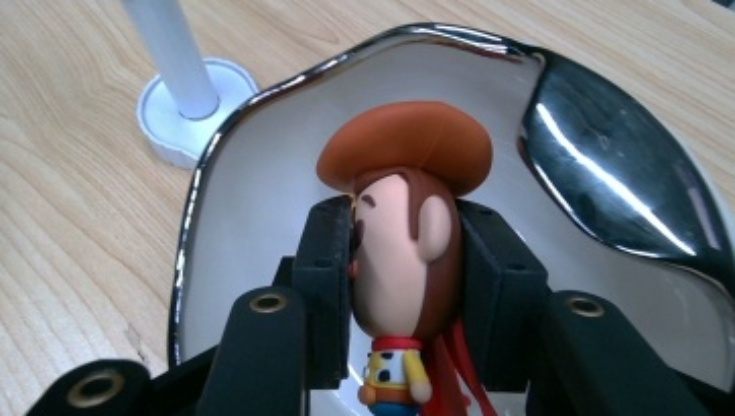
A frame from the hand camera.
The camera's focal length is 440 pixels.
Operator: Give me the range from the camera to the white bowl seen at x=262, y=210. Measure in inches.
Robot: 5.4 in.
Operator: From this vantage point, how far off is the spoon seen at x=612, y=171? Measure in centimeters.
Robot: 7.4 cm.
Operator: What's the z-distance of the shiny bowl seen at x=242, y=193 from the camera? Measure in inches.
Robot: 5.1 in.
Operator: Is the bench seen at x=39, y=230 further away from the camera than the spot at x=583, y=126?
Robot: Yes.
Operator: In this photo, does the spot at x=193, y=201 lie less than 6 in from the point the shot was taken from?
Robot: Yes.
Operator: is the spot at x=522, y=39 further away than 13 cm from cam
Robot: Yes.
